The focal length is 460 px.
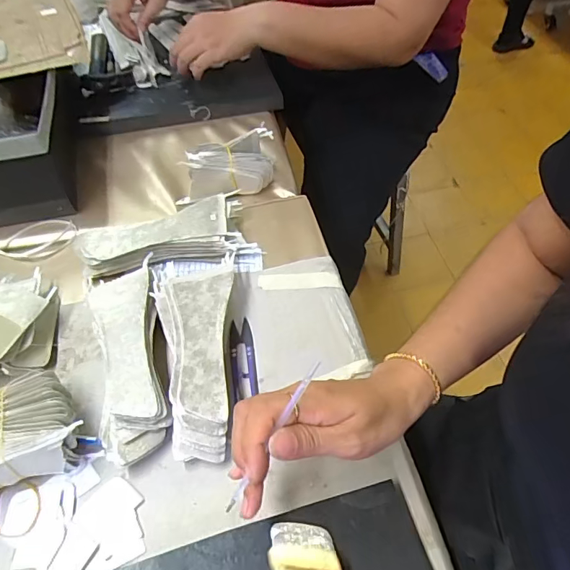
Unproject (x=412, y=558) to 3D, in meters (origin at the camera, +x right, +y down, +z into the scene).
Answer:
(0.092, 0.198, 0.333)

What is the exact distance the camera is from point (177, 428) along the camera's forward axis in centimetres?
37.6

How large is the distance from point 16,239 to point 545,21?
2.55 metres

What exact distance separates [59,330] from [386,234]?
1.03 m

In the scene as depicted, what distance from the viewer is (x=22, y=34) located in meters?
0.58

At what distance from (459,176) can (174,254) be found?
5.725 feet

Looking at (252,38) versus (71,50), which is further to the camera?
(252,38)

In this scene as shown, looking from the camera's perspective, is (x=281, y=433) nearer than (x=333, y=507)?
Yes

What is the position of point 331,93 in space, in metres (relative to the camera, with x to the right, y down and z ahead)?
(0.097, -0.400, 0.963)

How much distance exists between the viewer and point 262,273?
1.633ft

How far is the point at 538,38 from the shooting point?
84.65 inches

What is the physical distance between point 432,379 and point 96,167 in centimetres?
51.8

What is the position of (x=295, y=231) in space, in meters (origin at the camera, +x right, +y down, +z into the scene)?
(0.012, -0.063, 0.539)

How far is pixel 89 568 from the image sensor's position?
338 mm

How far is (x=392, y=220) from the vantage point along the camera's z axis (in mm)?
1243

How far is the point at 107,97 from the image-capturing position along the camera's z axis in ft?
2.20

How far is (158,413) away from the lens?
37.1 centimetres

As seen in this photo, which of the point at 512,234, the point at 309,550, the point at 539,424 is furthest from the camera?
the point at 512,234

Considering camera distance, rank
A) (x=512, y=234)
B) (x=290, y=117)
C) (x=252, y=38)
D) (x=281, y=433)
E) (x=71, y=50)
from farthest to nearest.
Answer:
(x=290, y=117), (x=252, y=38), (x=71, y=50), (x=512, y=234), (x=281, y=433)

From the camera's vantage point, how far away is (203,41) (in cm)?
63.9

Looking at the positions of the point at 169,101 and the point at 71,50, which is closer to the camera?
the point at 71,50

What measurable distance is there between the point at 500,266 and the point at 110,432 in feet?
1.15

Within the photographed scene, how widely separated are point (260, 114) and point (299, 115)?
0.34 metres
